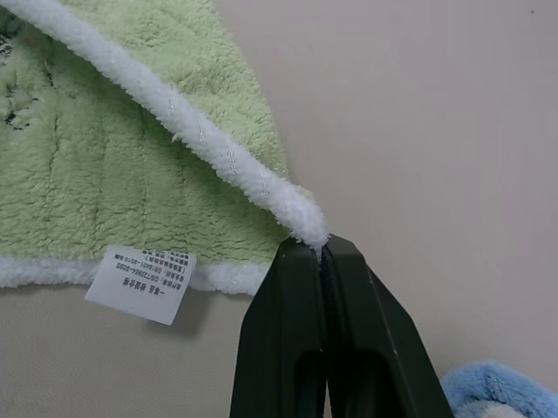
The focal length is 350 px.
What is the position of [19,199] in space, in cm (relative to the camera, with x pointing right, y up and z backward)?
(-7.0, 0.2, -9.4)

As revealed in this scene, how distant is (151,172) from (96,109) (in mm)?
25

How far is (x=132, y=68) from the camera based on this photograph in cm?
8.5

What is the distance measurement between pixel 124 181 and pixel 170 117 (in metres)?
0.029

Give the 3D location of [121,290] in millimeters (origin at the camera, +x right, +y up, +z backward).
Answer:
(-42, -23, -94)

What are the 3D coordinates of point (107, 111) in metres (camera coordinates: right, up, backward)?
(-0.051, 0.029, -0.103)

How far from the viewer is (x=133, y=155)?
10.3cm

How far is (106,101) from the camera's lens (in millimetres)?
104

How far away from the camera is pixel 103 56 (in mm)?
85

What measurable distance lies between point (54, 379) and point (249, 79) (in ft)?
0.369

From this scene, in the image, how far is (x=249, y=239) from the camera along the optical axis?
10.4 centimetres

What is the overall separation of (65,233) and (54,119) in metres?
0.034

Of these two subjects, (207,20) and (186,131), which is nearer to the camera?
(186,131)

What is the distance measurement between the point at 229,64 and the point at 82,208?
0.065m

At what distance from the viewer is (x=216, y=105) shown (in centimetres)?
10.6

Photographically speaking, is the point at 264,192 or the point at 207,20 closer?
the point at 264,192

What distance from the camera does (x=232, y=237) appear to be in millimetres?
104

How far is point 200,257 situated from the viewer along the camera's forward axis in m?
0.103

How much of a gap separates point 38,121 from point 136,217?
0.039 m

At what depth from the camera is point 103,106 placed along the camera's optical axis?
0.339 ft
